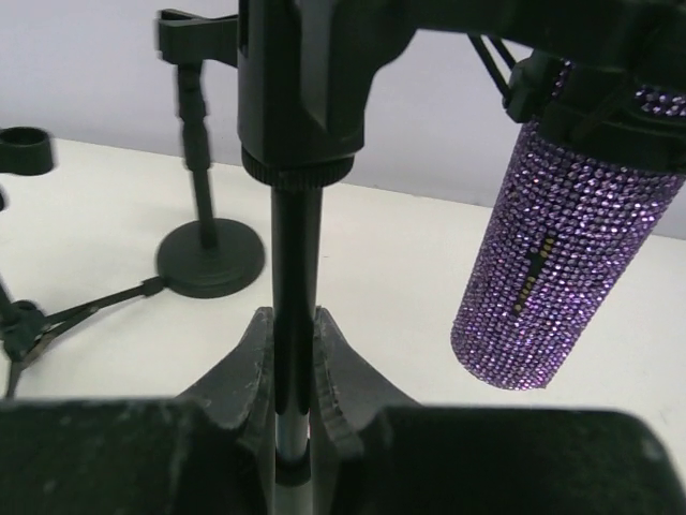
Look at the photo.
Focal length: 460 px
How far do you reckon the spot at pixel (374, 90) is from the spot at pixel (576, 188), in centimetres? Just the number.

47.2

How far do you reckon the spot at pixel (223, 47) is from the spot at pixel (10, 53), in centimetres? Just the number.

47.4

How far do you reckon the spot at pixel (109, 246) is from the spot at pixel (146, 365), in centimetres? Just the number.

17.2

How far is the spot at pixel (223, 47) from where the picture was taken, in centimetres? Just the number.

32.9

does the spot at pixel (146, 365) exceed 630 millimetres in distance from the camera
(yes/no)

No

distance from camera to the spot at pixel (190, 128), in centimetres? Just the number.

35.7

